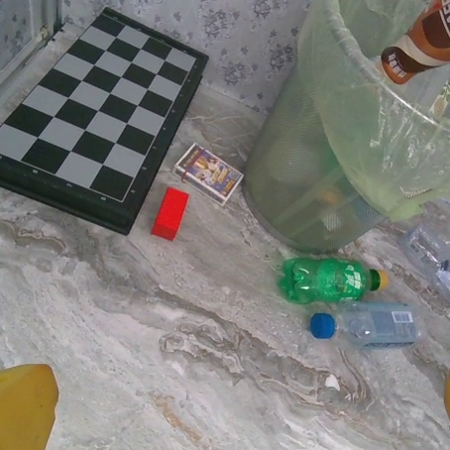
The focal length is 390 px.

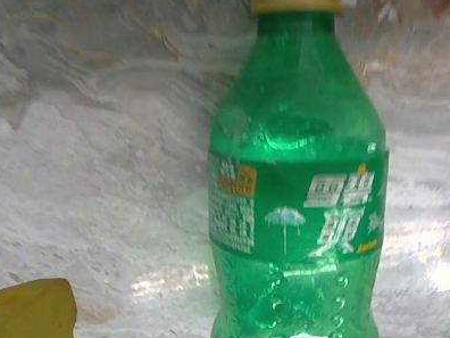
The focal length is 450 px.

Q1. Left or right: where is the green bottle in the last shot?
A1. Right

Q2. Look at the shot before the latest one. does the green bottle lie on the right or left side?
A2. Right

